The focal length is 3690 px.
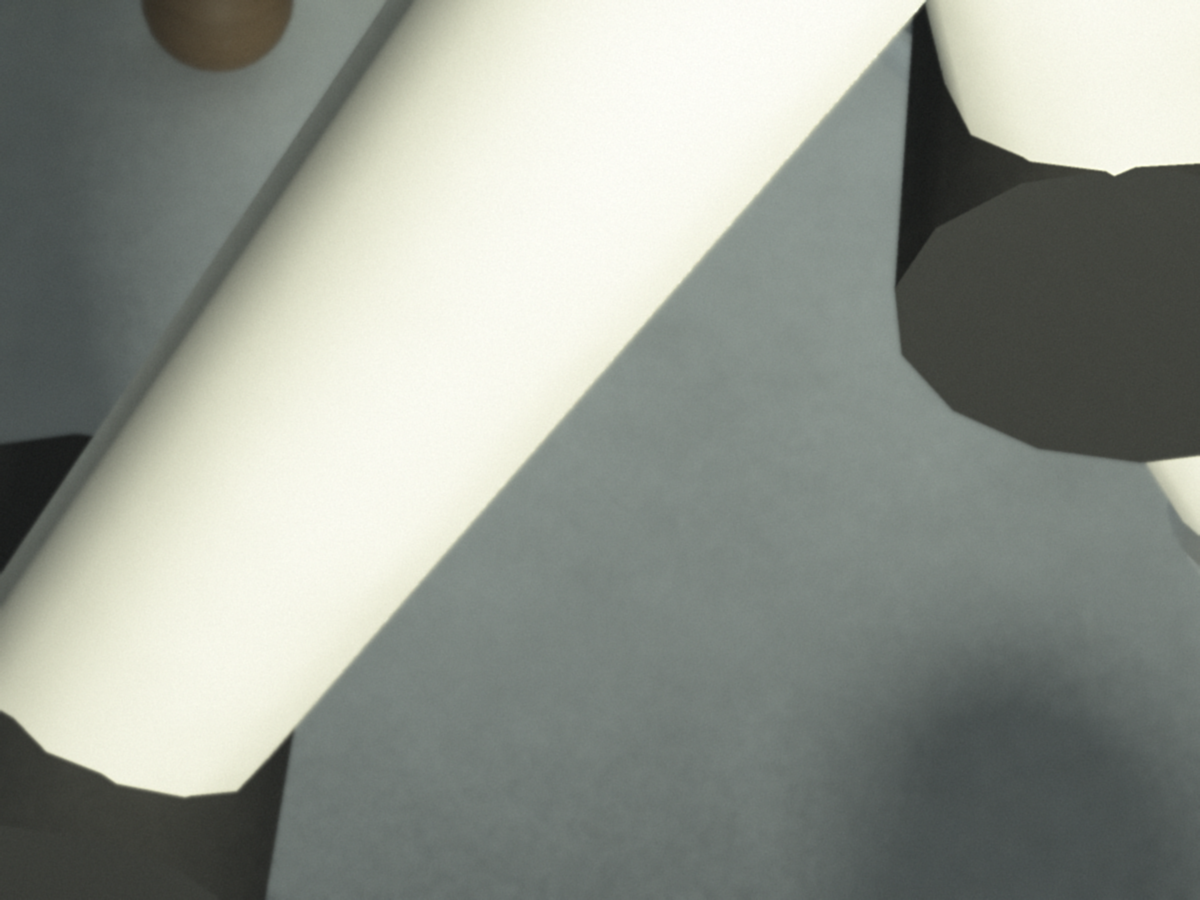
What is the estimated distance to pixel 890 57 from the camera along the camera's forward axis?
0.97 meters

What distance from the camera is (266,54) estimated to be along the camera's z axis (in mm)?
957

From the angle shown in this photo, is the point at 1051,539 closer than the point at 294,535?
No

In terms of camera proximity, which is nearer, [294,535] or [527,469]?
[294,535]

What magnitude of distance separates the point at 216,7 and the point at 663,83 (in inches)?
20.12

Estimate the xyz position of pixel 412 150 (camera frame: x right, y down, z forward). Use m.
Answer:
(-0.024, -0.038, 0.472)

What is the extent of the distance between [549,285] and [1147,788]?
0.43m

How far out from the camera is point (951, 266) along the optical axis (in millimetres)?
526

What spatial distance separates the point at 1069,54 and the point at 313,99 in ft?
1.69

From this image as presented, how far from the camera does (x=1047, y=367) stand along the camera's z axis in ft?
1.78

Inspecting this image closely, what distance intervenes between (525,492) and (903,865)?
5.21 inches

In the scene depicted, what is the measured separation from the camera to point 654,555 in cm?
89.8

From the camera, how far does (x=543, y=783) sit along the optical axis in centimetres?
86.0

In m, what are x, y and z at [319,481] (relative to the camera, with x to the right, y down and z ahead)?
(-0.040, 0.004, 0.522)

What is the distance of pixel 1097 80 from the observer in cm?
47.7

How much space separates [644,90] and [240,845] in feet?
0.69

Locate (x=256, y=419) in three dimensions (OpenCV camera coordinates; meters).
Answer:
(-0.049, -0.004, 0.521)

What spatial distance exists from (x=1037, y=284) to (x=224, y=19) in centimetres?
44.9

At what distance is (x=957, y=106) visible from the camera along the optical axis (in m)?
0.53

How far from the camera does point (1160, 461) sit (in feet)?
1.89
